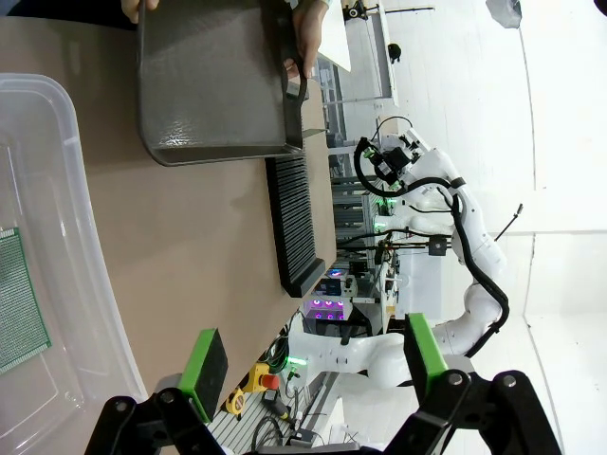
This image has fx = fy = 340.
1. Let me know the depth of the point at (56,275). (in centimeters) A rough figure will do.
The camera is 26 cm from the point at (56,275).
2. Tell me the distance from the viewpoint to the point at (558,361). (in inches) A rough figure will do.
Maybe 127 in.
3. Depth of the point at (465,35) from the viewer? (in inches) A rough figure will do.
That's 138 in.
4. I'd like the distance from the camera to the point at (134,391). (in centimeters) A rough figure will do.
Roughly 26 cm from the viewpoint.
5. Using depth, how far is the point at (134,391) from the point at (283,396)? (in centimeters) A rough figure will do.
Just about 83 cm.
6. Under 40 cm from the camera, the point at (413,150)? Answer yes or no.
no
